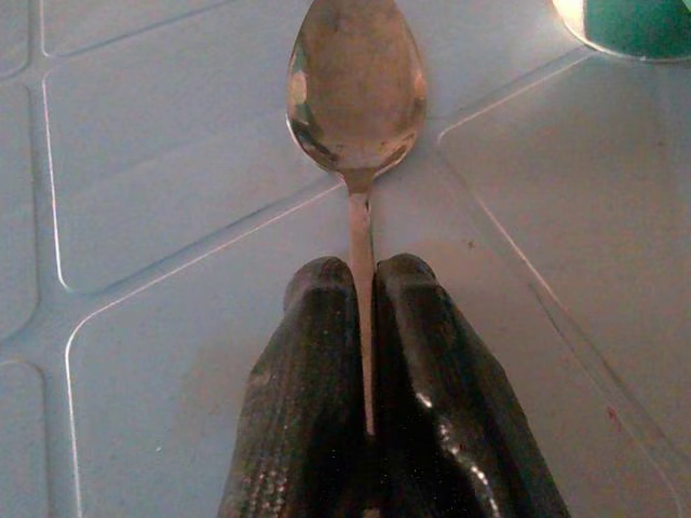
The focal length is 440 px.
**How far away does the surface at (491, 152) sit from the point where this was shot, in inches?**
The depth is 4.7 inches.

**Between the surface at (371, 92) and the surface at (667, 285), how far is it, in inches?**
My estimate is 3.4 inches.

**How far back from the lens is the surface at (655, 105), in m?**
I'd estimate 0.128 meters.

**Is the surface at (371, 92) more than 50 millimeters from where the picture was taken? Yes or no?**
Yes.

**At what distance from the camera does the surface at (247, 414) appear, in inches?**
Estimated at 2.4 inches.

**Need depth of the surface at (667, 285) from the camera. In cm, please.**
Around 10.1 centimeters.

